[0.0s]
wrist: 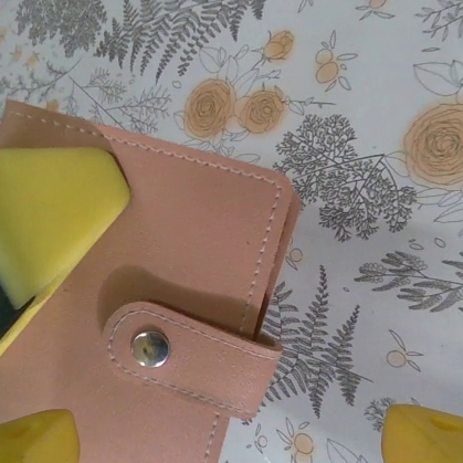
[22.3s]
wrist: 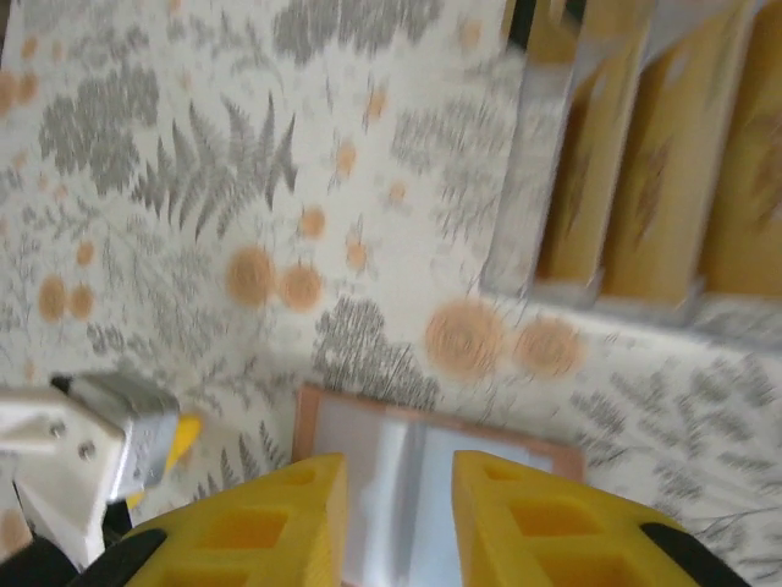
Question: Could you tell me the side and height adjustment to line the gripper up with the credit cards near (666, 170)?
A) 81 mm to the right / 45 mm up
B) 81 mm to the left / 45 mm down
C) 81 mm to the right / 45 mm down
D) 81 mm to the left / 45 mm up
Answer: A

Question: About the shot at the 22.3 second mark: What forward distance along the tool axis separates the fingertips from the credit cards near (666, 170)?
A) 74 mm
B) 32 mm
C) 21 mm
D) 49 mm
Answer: A

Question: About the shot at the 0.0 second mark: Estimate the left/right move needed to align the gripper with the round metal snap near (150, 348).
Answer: 20 mm to the left

